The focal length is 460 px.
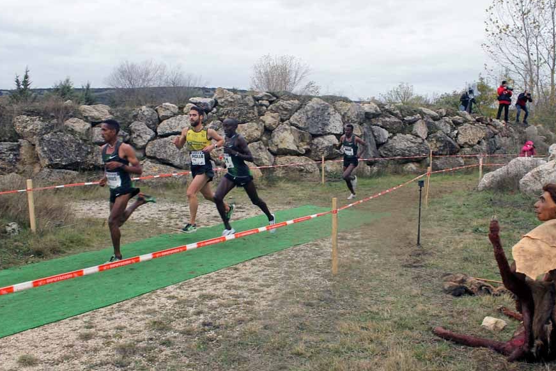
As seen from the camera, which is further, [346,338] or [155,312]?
[155,312]

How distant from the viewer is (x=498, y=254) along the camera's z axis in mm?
2996

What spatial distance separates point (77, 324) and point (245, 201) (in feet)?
24.5

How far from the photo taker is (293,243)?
305 inches

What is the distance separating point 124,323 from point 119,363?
2.73ft

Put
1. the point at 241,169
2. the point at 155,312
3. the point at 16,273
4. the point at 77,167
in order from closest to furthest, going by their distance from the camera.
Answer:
the point at 155,312, the point at 16,273, the point at 241,169, the point at 77,167

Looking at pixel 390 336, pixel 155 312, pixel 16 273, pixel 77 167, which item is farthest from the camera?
pixel 77 167

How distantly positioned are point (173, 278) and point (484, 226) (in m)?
5.87

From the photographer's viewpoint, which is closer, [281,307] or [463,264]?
[281,307]

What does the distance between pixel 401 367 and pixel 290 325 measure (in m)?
1.30

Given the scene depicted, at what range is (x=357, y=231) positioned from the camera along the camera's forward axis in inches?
343

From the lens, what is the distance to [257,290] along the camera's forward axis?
216 inches

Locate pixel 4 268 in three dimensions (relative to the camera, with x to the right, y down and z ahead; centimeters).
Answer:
(-375, 114, 643)

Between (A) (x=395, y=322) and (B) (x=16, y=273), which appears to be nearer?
(A) (x=395, y=322)

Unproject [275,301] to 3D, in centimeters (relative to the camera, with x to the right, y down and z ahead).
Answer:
(-3, 128, 512)

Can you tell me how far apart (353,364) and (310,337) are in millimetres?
697

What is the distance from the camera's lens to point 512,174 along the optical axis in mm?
11659

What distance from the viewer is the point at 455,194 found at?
40.5 ft

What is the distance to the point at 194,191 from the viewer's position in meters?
7.79

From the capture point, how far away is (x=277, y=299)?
204 inches

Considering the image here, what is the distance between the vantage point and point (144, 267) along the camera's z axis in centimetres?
639

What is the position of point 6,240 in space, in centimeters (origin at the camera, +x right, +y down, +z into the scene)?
(-420, 85, 726)

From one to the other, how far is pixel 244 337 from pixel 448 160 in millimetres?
15133
